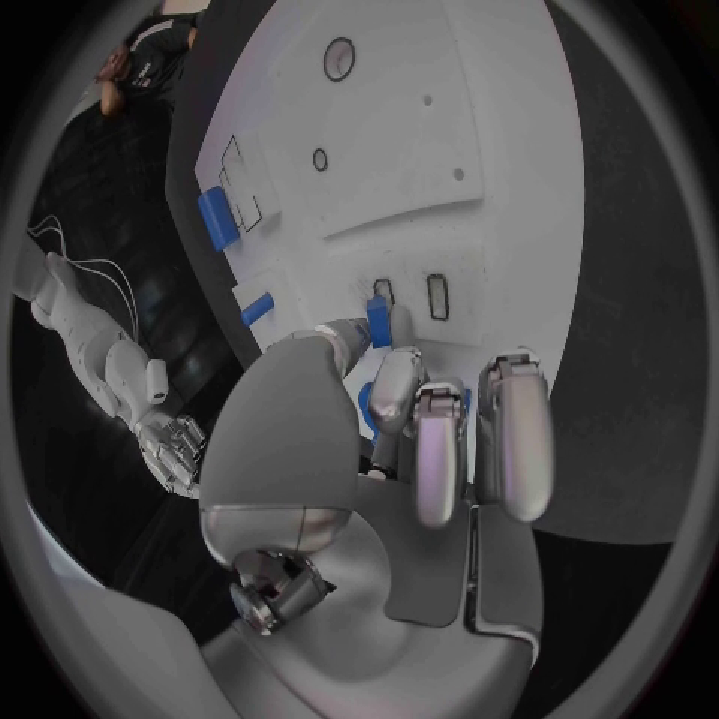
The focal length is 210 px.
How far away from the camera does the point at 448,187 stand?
7.6 cm

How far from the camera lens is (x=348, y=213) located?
11.2 centimetres

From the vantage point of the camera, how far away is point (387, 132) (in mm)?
75

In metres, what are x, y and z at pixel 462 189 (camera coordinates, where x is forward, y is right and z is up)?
(0.073, 0.045, 0.062)

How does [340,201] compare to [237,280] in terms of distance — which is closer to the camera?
[340,201]

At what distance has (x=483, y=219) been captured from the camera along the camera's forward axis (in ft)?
0.26

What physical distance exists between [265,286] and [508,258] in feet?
0.74

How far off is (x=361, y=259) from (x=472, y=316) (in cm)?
7.5

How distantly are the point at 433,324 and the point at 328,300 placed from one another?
0.309 feet

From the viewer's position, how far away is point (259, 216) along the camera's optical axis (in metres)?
0.14

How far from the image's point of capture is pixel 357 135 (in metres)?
0.08

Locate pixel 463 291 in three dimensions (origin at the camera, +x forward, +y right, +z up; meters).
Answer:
(0.100, 0.054, 0.030)

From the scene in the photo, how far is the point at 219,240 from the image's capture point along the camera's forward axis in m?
0.18

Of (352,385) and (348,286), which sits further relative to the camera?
(352,385)

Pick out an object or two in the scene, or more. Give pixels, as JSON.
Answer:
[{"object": "small blue peg", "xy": [379, 321]}]

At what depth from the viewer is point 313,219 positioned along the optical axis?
0.423 ft

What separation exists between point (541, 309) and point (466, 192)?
0.06 meters

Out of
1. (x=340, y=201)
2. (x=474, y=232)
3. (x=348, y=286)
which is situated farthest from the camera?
(x=348, y=286)
